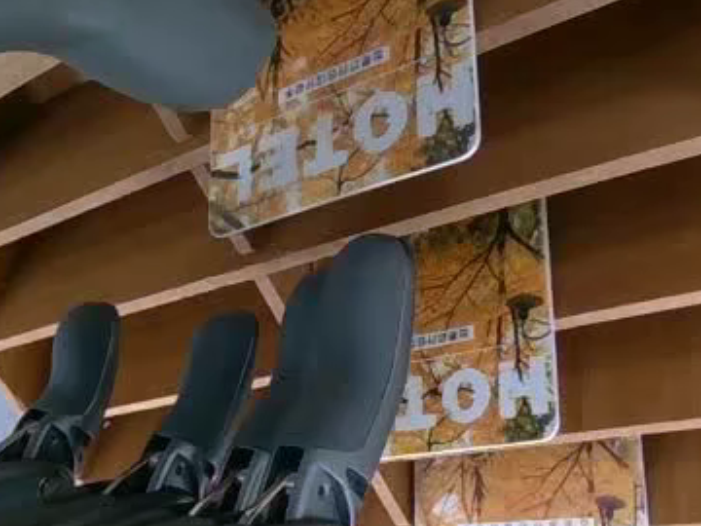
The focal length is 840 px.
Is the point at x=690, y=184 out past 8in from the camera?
No.
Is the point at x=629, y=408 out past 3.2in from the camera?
Yes.
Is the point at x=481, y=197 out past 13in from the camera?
No.
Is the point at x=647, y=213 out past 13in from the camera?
No.
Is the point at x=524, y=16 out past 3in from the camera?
Yes.
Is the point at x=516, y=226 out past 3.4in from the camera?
Yes.
